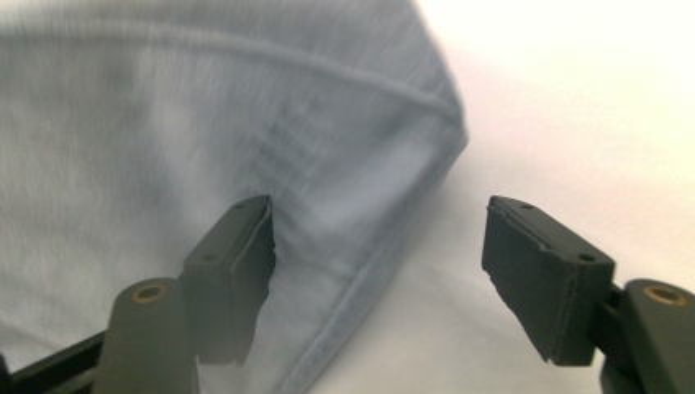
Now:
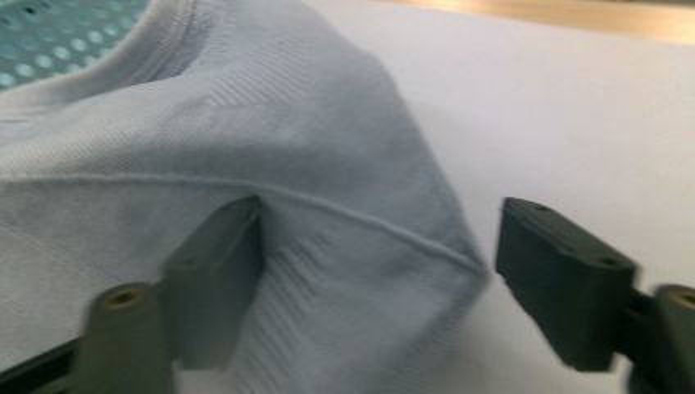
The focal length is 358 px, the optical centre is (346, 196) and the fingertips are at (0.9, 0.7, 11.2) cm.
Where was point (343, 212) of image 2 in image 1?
[340, 72]
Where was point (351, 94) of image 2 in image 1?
out of view
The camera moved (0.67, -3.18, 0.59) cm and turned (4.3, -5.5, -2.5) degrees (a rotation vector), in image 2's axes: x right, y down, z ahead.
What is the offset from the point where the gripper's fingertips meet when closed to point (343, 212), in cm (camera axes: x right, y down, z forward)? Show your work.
Match in image 1: (340, 72)
Lens distortion: small
Without the rotation = (340, 72) rotated by (-4.3, 5.5, 2.5) degrees = (379, 102)
Disparity in y = 102 - 212 = -110 px
Pixels from centre = 102 - 196 = -94 px
Depth = (focal length * move down - pixels from centre * move ahead) / disparity = (358 * (-3.18) - (-94) * 0.59) / (-110) = (-1138.44 - (-55.46)) / (-110) = -1082.98 / (-110) = 9.8 cm
Right of the camera = (x - centre x) * depth / focal length = (343 - 346) * 9.8 / 358 = -0.1 cm
Down from the camera = (y - centre y) * depth / focal length = (212 - 196) * 9.8 / 358 = 0.4 cm
From the fingertips = (right, down, depth) - fingertips = (-0.1, 0.4, 9.8) - (0.9, 0.7, 11.2) = (-1.0, -0.3, -1.4) cm
Between the fingers? yes
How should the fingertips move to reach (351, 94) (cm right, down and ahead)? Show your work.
Match in image 1: out of view, so can't triangulate
Depth: about 11.0 cm
Right of the camera = (x - centre x) * depth / focal length = (351 - 346) * 11.0 / 358 = 0.2 cm
Down from the camera = (y - centre y) * depth / focal length = (94 - 196) * 11.0 / 358 = -3.1 cm
From the fingertips = (right, down, depth) - fingertips = (0.2, -3.1, 11.0) - (0.9, 0.7, 11.2) = (-0.7, -3.8, -0.2) cm
Between the fingers? no
